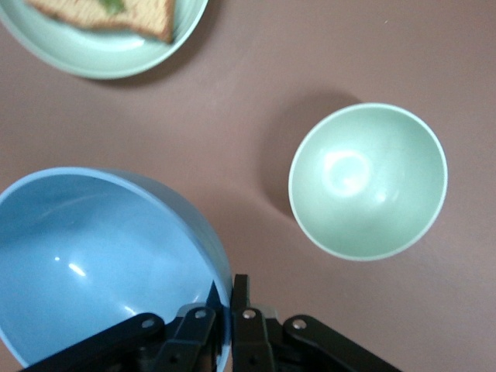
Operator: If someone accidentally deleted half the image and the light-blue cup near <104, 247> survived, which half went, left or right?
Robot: right
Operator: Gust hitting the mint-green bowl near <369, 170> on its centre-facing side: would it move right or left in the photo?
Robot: right
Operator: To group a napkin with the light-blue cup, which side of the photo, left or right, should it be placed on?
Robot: left
